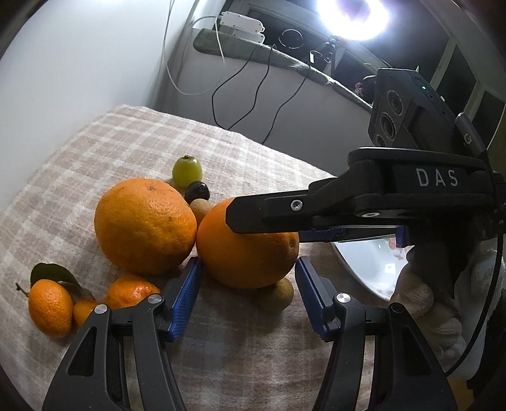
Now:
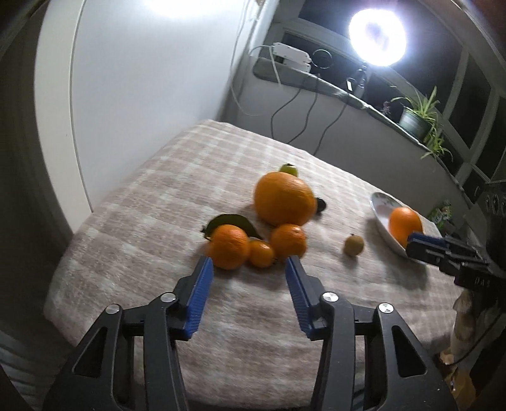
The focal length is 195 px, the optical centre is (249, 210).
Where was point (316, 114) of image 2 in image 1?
[268, 90]
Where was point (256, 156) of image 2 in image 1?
[156, 148]
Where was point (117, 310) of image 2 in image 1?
on the gripper
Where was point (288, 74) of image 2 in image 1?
[236, 45]
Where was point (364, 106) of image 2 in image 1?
[329, 81]
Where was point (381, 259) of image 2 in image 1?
hidden
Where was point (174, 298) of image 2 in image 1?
on the gripper
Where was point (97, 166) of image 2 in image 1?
out of view
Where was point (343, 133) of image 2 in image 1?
[301, 112]
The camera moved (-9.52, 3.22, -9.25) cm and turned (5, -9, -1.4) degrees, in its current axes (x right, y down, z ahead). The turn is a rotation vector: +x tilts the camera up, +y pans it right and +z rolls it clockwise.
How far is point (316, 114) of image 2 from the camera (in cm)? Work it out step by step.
Same point in image 1: (268, 90)
Lens distortion: too large to triangulate
Depth by eye ~ 59.6 cm
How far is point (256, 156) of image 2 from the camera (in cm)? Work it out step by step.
Same point in image 1: (156, 148)
Lens distortion: too large to triangulate
Depth by eye ~ 34.1 cm
